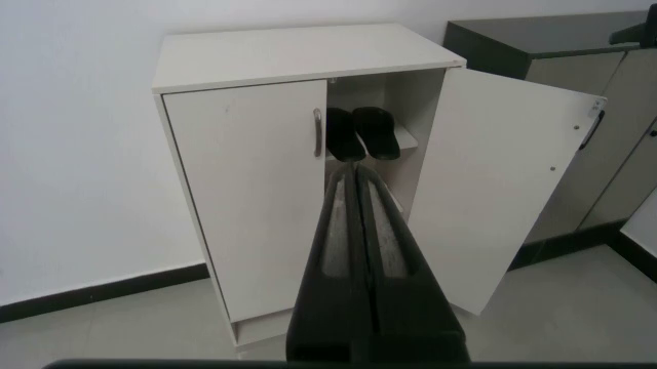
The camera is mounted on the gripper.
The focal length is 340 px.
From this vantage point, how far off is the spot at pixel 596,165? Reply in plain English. That's 99.5 cm.
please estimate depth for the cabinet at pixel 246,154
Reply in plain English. Depth: 58.4 cm.
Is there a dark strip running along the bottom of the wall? Yes, there is.
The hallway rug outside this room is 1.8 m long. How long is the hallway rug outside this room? The hallway rug is 1.8 m long.
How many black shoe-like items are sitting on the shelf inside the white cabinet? Two.
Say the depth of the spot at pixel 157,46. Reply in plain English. I'd say 70.7 cm.
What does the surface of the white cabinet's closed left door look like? It looks smooth and plain white, with no printed pattern.
